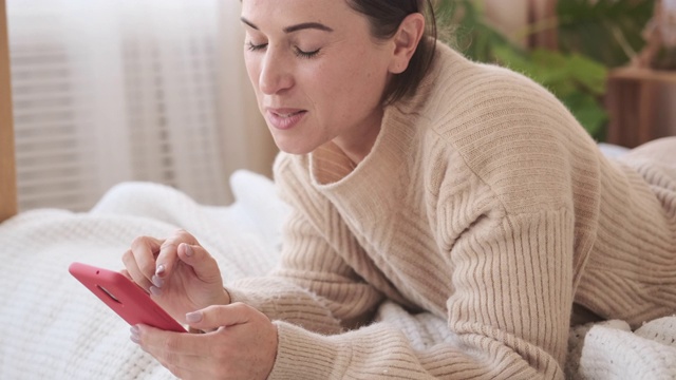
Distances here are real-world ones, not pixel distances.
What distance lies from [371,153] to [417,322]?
0.24 meters

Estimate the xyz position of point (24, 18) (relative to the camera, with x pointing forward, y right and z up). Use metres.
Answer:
(2.53, -0.84, 0.46)

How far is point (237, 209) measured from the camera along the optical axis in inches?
74.0

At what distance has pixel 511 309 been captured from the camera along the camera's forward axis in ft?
3.41

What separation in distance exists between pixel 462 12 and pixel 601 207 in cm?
184

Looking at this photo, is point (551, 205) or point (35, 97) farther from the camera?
point (35, 97)

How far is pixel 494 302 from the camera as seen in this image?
1.04m

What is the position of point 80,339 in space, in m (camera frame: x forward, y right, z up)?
(1.26, -0.35, -0.20)

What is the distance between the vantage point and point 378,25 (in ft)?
3.63

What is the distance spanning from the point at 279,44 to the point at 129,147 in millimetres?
1718

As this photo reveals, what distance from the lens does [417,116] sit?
1167 mm

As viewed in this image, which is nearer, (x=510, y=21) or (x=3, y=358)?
(x=3, y=358)

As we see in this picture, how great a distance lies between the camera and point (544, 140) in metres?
1.08

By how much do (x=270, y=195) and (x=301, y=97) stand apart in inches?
28.5

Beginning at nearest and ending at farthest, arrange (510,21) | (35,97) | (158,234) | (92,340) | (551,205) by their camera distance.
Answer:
(551,205) < (92,340) < (158,234) < (35,97) < (510,21)

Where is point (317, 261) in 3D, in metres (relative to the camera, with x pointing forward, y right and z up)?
(1.33, -0.03, -0.10)

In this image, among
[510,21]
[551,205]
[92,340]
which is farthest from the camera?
[510,21]

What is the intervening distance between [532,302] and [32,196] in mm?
1945

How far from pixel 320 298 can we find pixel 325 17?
0.41 meters

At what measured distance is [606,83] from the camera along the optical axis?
3.36 meters

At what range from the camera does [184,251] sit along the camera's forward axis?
103cm

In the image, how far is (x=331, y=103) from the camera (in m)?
1.12
